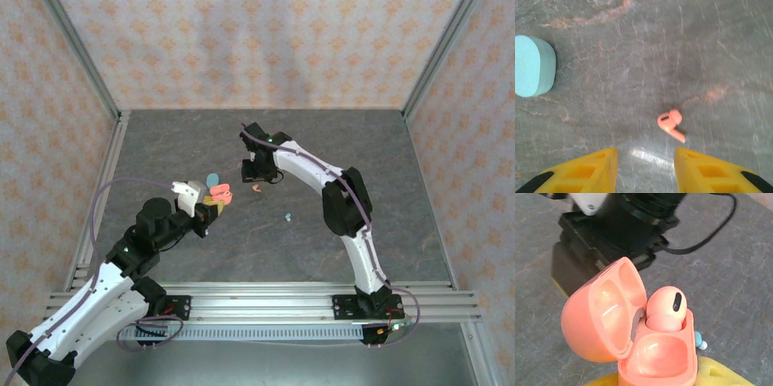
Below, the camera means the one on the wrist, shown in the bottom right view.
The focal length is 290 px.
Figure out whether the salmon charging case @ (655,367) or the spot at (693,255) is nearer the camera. That's the salmon charging case @ (655,367).
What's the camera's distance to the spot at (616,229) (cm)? Roughly 23.8 centimeters.
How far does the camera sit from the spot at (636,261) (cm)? 26.1 centimeters or so.
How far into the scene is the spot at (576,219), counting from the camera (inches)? That's 9.5 inches.
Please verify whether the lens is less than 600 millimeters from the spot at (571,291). yes
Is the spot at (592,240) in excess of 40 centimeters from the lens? no
